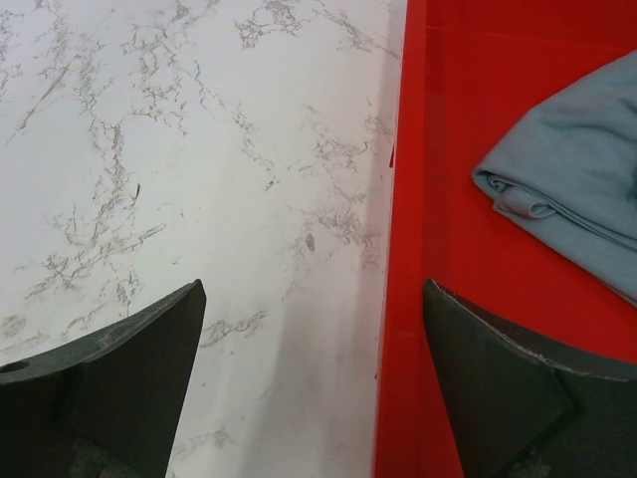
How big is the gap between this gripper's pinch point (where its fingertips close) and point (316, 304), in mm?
79

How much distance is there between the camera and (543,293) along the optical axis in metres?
0.23

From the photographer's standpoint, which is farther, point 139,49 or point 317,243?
point 139,49

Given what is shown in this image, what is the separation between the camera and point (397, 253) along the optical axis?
15.6 centimetres

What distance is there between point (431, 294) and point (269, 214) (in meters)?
0.14

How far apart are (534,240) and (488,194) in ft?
0.14

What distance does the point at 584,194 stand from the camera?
242 millimetres

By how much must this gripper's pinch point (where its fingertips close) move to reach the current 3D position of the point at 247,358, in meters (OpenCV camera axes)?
(-0.035, 0.042, 0.059)

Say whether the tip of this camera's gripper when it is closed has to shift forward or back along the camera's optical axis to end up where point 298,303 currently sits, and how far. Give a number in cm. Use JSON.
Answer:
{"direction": "forward", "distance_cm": 7.7}

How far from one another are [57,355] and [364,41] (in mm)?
376

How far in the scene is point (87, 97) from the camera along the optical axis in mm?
320

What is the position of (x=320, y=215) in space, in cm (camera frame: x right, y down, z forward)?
(0.3, -1.6, 26.1)

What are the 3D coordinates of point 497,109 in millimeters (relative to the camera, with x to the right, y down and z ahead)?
(148, -107, 317)

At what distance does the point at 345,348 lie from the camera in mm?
212

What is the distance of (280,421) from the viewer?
0.629ft

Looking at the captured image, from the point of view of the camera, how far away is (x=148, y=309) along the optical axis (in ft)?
0.38

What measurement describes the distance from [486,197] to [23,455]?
0.883 ft

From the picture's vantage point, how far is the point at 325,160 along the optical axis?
28.7cm

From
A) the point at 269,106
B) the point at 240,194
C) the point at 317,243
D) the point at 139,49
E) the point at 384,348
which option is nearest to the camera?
the point at 384,348

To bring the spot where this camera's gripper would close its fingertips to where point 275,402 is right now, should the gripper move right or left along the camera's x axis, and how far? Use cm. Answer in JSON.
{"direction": "left", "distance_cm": 1.9}

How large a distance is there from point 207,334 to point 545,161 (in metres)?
0.24

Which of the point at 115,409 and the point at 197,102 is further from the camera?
the point at 197,102

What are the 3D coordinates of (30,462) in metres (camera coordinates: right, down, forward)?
(-0.047, 0.036, 0.063)

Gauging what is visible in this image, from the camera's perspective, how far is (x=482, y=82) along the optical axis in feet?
1.10

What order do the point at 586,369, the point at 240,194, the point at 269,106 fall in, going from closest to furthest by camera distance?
the point at 586,369, the point at 240,194, the point at 269,106

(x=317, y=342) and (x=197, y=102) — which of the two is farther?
(x=197, y=102)

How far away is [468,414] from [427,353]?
10.3 cm
